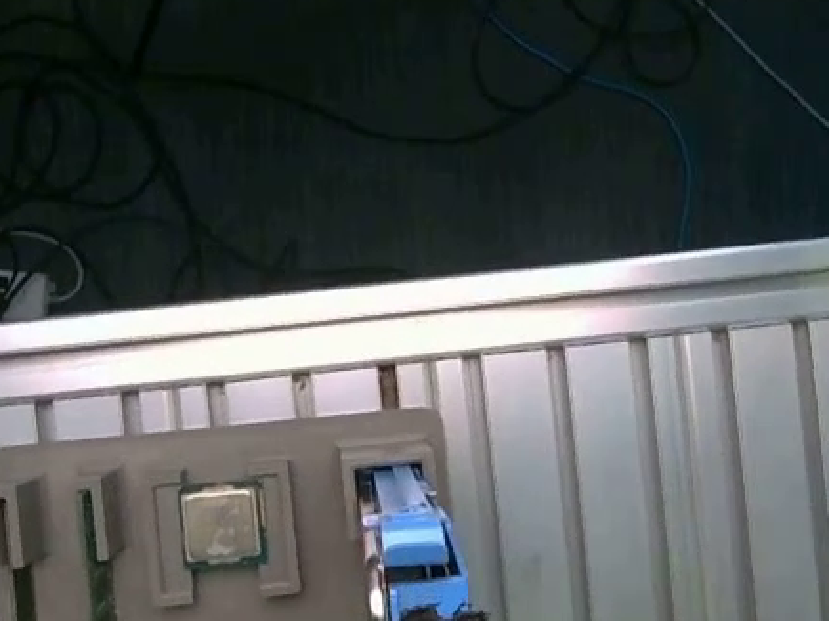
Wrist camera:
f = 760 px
the square silver processor chip at pixel (x=220, y=514) width (real): 3cm
distance camera to the square silver processor chip at pixel (x=220, y=514): 33cm
